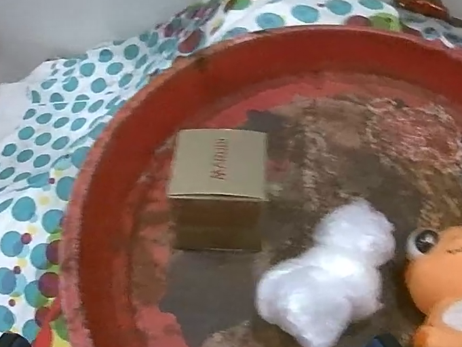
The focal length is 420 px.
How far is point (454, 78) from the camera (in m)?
0.259
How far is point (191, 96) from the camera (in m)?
0.266
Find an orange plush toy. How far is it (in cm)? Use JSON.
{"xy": [460, 272], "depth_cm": 15.0}
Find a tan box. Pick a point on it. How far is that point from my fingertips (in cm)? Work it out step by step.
Where the fingertips would meet: at (196, 328), depth ≈ 13.1 cm
Tan box: at (219, 168), depth ≈ 19.0 cm
Ahead = object depth - fingertip depth = 19.0 - 13.1 = 5.9 cm
Right of the fingertips ≈ 1.0 cm
Down from the fingertips ≈ -5.8 cm
Straight-line distance = sqrt(ahead^2 + right^2 + down^2) = sqrt(5.9^2 + 1.0^2 + (-5.8)^2) = 8.3 cm
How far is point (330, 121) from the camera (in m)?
0.268
